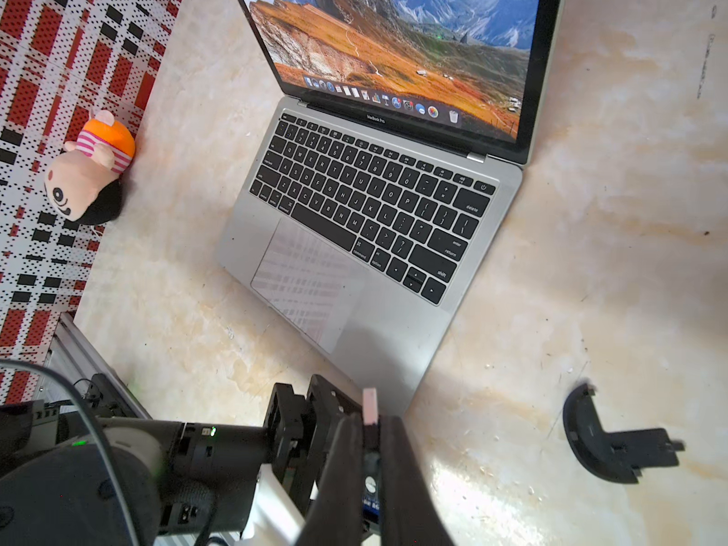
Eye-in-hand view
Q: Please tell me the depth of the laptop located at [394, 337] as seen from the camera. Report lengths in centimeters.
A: 26.1 cm
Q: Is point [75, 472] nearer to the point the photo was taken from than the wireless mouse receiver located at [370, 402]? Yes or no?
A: no
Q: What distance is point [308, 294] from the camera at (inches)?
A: 12.4 in
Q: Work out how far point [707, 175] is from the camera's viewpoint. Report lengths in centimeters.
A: 18.5 cm
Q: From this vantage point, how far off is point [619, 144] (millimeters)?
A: 209 mm
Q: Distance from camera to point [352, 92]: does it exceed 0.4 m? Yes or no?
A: no
